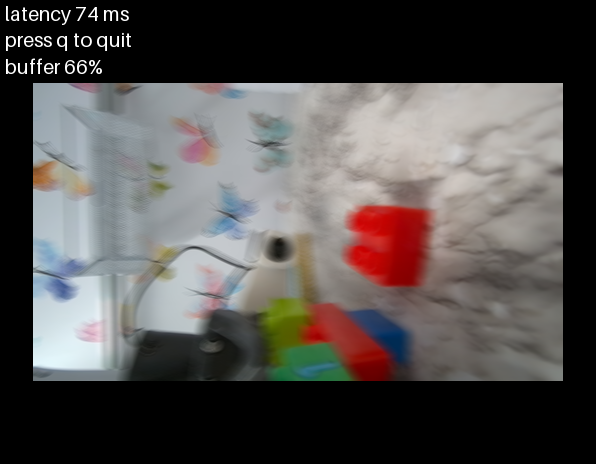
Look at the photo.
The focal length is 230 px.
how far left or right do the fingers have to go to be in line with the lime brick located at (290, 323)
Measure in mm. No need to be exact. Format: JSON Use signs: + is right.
{"right_mm": -20}

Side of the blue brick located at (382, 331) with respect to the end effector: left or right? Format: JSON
{"value": "right"}

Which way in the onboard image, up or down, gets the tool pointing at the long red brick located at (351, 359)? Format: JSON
{"value": "up"}

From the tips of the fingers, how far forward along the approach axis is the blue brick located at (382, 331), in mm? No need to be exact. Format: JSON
{"value_mm": 16}

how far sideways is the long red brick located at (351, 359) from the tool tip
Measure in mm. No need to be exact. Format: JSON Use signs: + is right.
{"right_mm": 8}

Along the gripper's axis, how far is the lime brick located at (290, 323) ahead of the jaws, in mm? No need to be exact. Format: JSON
{"value_mm": 27}

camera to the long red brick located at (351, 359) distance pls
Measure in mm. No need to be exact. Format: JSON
{"value_mm": 81}

